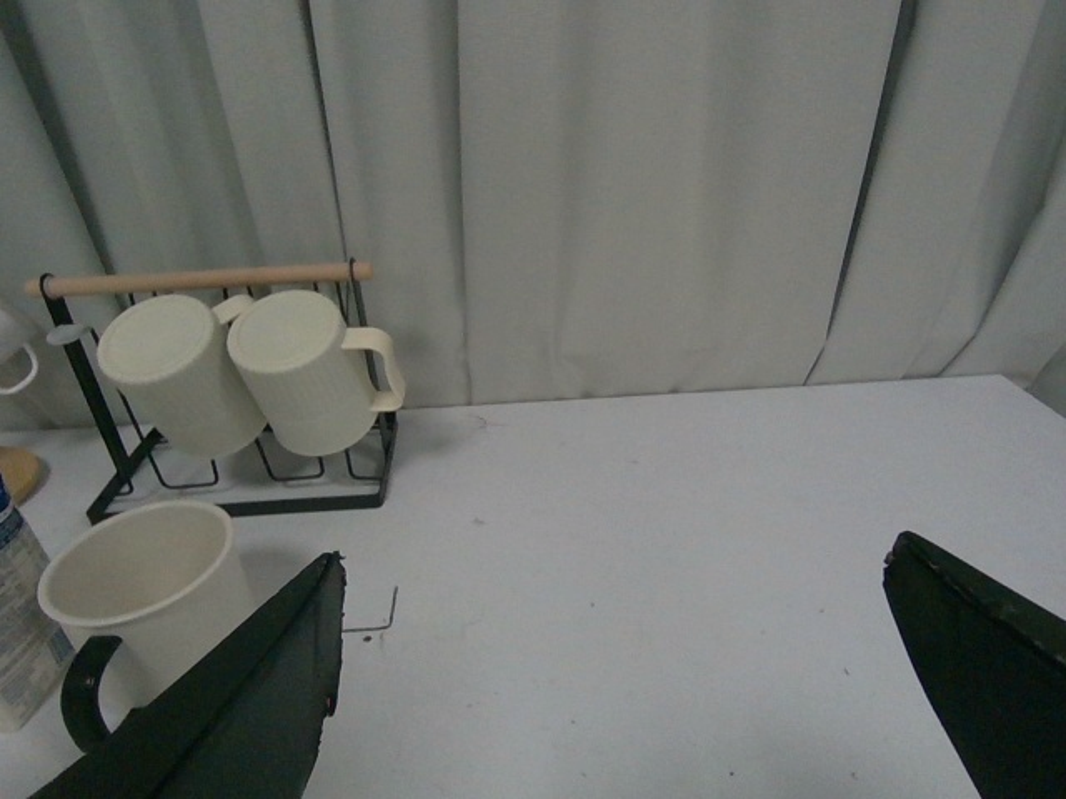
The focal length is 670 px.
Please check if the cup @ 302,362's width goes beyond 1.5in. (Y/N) Y.
